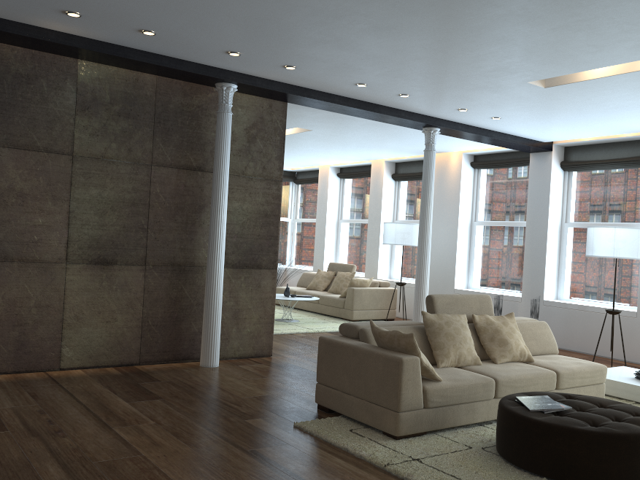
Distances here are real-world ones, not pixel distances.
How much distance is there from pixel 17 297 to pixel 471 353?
4007mm

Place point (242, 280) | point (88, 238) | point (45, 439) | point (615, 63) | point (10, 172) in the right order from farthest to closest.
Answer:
point (242, 280)
point (88, 238)
point (10, 172)
point (615, 63)
point (45, 439)

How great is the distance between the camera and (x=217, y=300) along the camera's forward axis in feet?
21.7

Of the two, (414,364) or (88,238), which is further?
(88,238)

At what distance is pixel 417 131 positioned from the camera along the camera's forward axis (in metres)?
9.23

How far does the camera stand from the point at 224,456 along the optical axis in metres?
3.97

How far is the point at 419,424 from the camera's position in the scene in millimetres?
4505

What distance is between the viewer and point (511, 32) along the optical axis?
190 inches

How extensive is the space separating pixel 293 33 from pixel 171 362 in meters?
3.53

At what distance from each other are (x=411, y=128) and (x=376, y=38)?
395cm

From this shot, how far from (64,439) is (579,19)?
174 inches

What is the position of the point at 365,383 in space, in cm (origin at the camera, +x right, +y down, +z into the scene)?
(33, 104, 468)

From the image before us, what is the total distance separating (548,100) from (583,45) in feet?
6.20

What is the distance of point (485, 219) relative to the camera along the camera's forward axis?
433 inches

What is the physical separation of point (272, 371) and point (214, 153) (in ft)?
7.75

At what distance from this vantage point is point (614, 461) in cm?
365

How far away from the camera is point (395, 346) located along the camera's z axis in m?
4.60

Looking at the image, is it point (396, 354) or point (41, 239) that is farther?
point (41, 239)

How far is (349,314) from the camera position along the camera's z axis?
1099 centimetres

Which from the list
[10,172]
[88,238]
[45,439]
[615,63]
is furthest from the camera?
[88,238]

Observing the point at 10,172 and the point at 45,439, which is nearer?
the point at 45,439

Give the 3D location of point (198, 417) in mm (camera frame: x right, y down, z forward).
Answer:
(-895, 1306, 4775)

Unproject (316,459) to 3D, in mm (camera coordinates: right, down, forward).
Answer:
(-22, 1358, 4006)
